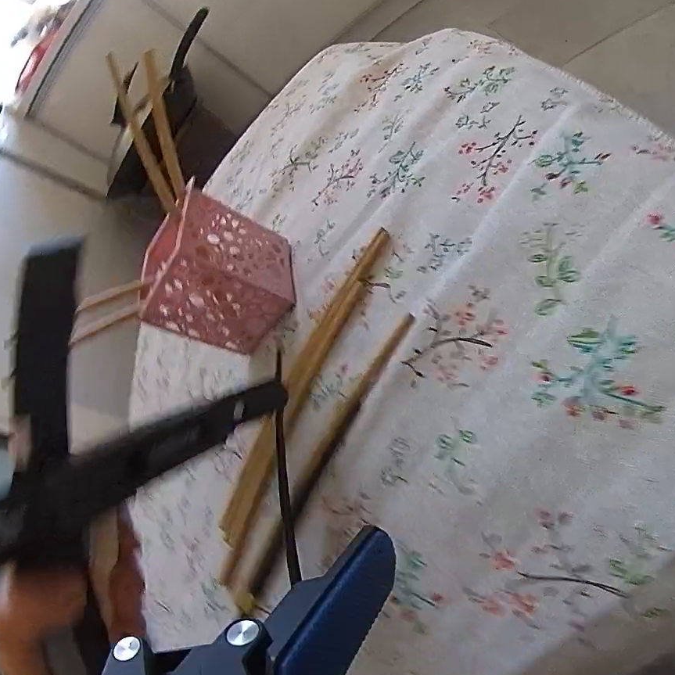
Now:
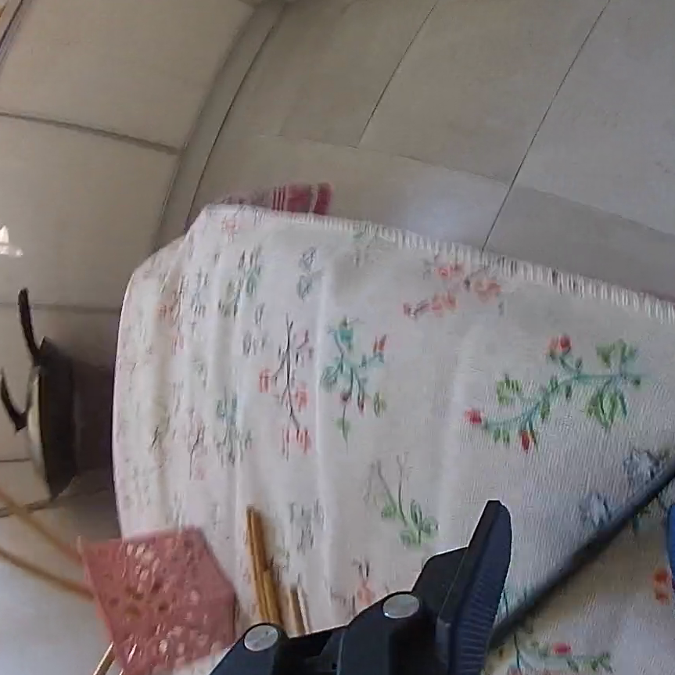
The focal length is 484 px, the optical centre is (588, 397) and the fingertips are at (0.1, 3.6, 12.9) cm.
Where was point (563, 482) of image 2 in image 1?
out of view
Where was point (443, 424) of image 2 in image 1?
[627, 216]
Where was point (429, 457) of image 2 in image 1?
[601, 232]
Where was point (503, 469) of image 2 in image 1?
[657, 255]
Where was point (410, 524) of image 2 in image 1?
[552, 271]
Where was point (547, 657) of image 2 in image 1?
[609, 396]
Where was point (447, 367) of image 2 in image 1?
[646, 186]
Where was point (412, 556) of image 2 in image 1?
[536, 294]
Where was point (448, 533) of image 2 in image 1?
[586, 284]
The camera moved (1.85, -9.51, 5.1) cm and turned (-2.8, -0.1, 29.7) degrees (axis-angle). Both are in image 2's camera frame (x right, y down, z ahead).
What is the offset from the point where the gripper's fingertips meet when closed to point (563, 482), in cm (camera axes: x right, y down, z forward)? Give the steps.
Match in image 1: out of view, so can't triangulate
Estimated depth ≈ 13.1 cm
Right of the camera = (x − centre x) × depth ÷ focal length = (563 − 588) × 13.1 ÷ 484 = -0.7 cm
Down from the camera = (y − centre y) × depth ÷ focal length = (482 − 397) × 13.1 ÷ 484 = 2.3 cm
Offset = (right, down, depth) − fingertips = (-0.7, 2.3, 13.1) − (0.1, 3.6, 12.9) = (-0.8, -1.3, 0.2) cm
Between the fingers? maybe
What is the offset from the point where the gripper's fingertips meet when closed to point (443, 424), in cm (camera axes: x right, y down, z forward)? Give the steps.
Match in image 1: (627, 216)
Lens distortion: small
With the camera's turn undone = (627, 216) rotated by (2.8, 0.1, -29.7) degrees = (526, 194)
Disparity in y = 194 − 424 = -230 px
Pixels from centre = 194 − 397 = -203 px
Depth = (focal length × move down − pixels from centre × move ahead) ÷ disparity = (484 × (-9.51) − (-203) × 5.1) ÷ (-230) = (-4602.84 − (-1035.3)) ÷ (-230) = -3567.54 ÷ (-230) = 15.5 cm
Right of the camera ≈ -4.8 cm
Down from the camera ≈ 0.9 cm
Offset = (right, down, depth) − fingertips = (-4.8, 0.9, 15.5) − (0.1, 3.6, 12.9) = (-4.9, -2.7, 2.6) cm
Between the fingers? no
